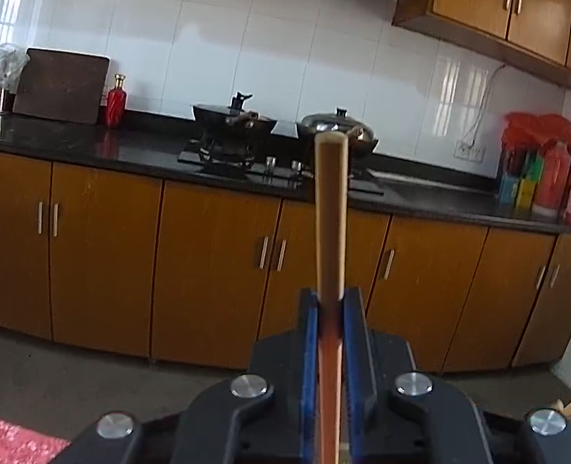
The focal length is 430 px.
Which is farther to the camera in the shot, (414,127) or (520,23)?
(414,127)

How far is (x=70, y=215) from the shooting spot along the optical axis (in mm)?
1329

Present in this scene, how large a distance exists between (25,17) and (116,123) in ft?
2.44

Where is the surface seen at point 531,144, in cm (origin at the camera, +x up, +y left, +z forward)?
(42.5, -123.4, 189.8)

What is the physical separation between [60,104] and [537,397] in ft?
8.39

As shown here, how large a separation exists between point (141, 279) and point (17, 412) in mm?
652

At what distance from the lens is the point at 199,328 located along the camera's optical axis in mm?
1527

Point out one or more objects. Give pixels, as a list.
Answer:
- chopstick [332, 223]

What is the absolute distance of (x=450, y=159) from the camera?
2.08m

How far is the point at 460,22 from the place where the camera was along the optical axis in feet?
4.94

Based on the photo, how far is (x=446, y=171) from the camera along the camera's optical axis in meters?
2.08

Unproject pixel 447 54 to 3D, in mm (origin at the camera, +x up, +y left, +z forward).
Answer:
(876, -797, 1914)

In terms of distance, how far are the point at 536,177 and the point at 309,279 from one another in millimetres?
1294

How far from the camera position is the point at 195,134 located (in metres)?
1.84

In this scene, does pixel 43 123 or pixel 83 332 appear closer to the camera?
pixel 83 332

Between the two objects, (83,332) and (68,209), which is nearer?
(68,209)

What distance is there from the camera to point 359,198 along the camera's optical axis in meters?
1.44

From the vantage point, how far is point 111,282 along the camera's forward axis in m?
1.42
